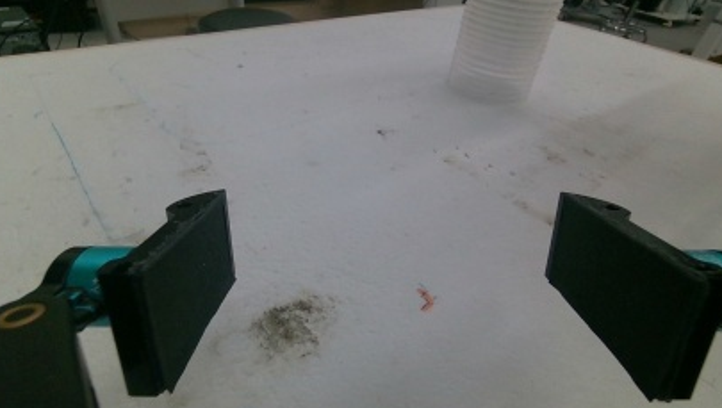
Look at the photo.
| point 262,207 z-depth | 0.19 m |
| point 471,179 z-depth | 0.23 m |
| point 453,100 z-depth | 0.32 m |
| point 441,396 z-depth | 0.13 m |
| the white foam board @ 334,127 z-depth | 0.27 m |
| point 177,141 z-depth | 0.23 m |
